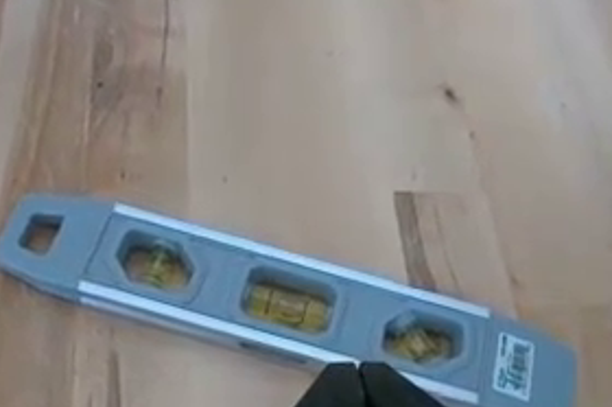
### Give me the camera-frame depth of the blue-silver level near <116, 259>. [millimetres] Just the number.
269

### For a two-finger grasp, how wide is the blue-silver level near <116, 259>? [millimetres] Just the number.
42

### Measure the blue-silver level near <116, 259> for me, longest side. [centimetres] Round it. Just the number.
23

